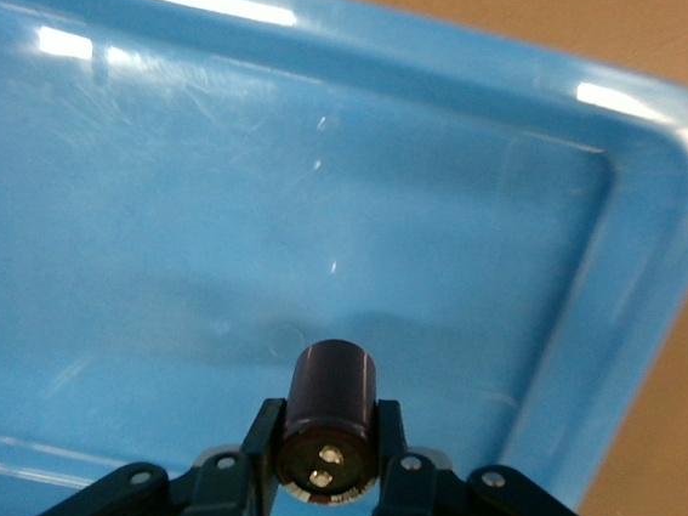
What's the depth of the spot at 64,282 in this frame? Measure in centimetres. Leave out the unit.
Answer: 19.9
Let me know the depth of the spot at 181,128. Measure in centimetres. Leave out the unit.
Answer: 17.7
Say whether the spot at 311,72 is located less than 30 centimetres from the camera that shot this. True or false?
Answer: True
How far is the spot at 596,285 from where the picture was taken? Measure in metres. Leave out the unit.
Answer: 0.186
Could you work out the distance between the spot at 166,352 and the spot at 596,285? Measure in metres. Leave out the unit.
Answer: 0.184
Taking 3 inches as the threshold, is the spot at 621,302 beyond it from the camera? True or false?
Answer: True
